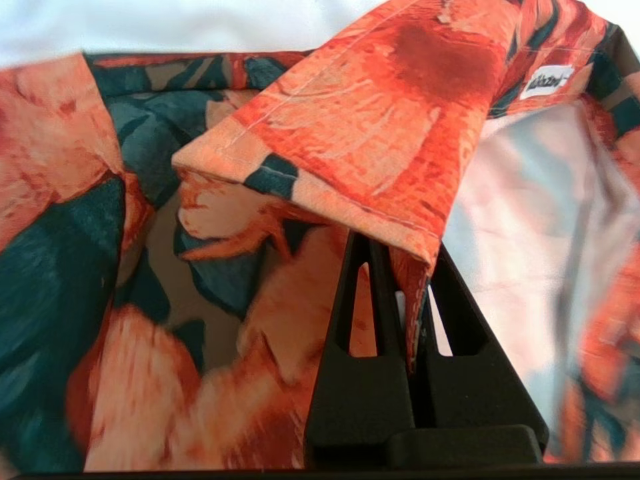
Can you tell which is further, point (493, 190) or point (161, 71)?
point (493, 190)

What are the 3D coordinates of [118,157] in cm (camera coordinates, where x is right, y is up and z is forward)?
(-6.6, 2.8, 14.9)

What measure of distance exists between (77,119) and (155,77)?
0.032 m

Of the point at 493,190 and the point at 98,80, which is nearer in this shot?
the point at 98,80

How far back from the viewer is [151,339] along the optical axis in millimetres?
145

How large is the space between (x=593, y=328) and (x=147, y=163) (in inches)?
9.50

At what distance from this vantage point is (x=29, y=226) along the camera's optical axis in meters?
0.140

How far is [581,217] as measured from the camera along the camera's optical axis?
26.4 cm

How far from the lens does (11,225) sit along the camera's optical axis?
139 mm

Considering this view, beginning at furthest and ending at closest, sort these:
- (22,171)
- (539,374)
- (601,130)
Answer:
1. (601,130)
2. (539,374)
3. (22,171)

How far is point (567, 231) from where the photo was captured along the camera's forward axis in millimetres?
257

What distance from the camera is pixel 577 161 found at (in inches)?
10.97

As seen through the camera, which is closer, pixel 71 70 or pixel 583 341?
pixel 71 70

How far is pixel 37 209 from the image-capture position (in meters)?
0.142

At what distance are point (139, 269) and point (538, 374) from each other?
195mm

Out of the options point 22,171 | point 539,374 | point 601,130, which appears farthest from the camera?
point 601,130

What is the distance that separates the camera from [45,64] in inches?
5.90

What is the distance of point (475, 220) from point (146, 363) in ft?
0.584

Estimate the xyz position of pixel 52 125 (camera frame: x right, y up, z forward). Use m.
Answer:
(-0.086, 0.037, 0.146)

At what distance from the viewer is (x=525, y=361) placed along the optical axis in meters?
0.217

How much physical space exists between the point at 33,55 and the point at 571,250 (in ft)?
0.904

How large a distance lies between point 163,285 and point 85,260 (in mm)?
24

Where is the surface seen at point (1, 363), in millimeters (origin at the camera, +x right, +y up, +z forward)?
(-91, -35, 130)
